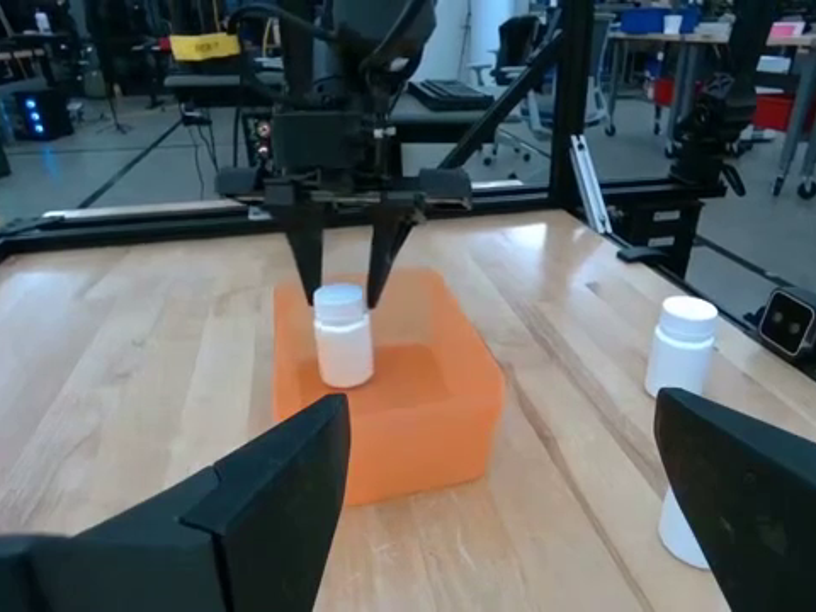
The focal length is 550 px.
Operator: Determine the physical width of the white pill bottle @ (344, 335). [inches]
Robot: ~1.6 in.
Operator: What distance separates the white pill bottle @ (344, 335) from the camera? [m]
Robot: ~0.384 m.
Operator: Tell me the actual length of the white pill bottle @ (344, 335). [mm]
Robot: ~76 mm.
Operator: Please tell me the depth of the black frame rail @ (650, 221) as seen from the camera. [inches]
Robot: ~33.2 in.
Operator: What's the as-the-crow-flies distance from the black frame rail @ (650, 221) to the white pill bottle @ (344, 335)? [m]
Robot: ~0.617 m.
